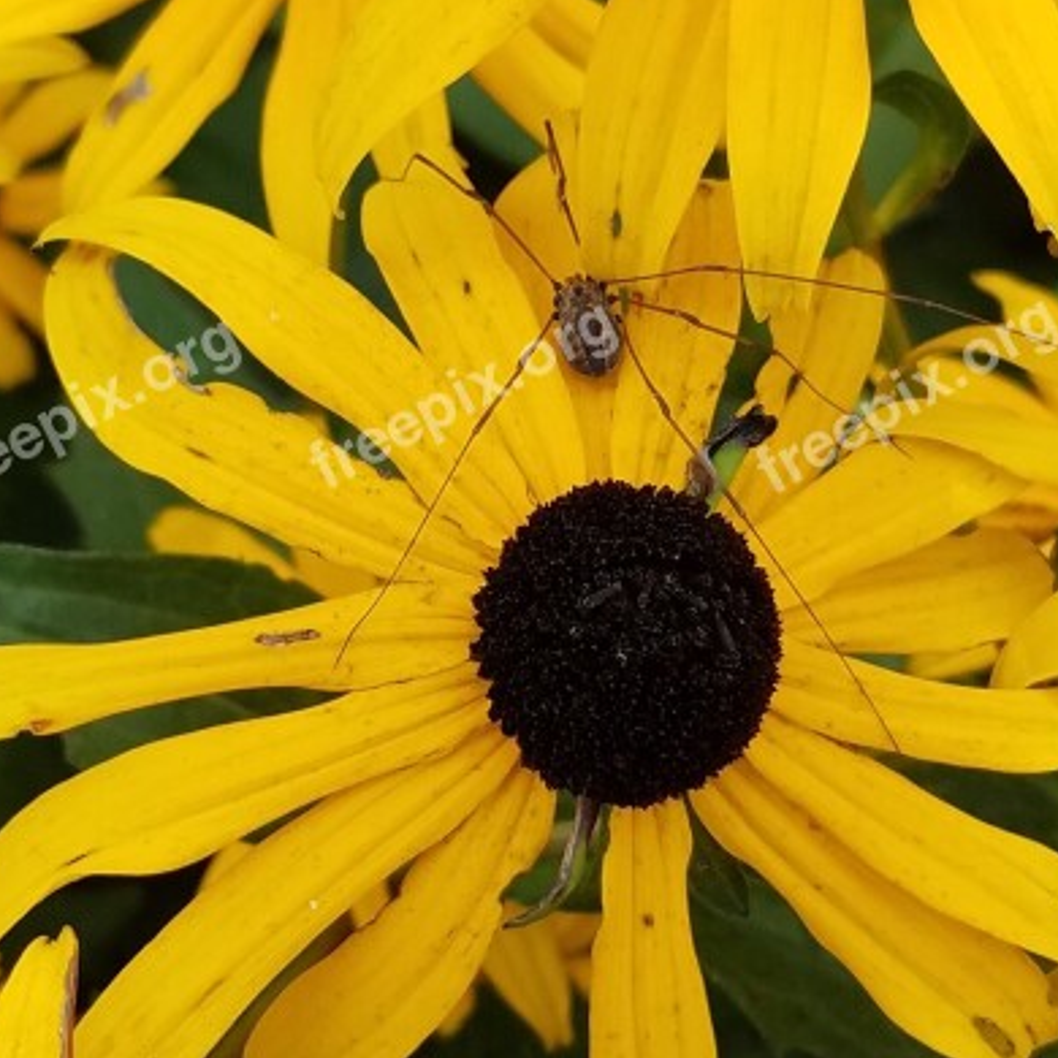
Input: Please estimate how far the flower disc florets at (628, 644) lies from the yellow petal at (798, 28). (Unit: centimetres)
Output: 3.2 cm
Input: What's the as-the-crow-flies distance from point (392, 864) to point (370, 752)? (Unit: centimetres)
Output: 0.6 cm
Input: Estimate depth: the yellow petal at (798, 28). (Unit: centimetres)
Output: 17.8 cm
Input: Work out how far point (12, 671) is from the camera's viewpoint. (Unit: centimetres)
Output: 18.3 cm
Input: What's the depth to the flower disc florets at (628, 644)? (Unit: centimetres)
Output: 18.0 cm
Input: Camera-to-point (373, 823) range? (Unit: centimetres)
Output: 18.5 cm
